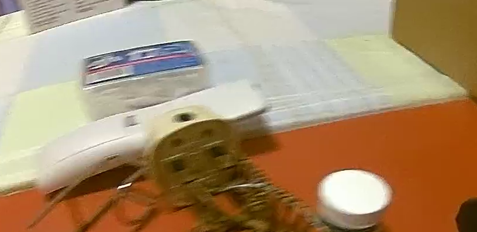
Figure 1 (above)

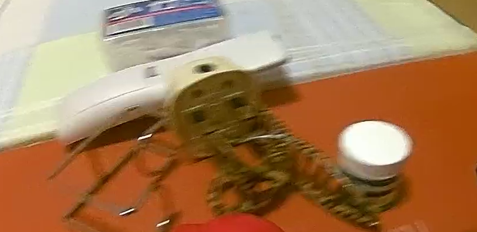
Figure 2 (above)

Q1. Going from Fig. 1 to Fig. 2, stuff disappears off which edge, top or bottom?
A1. top

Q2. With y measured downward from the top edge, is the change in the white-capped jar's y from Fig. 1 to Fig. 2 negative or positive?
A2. negative

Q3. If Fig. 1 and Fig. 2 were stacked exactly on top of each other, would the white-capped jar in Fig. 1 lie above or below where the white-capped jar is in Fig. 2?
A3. below

